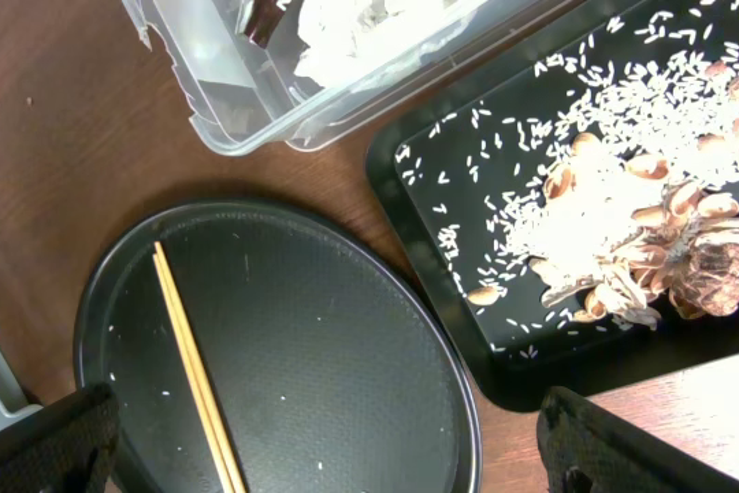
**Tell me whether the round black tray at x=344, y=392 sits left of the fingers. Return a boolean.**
False

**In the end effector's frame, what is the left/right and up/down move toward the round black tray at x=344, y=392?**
0.013 m right, 0.171 m down

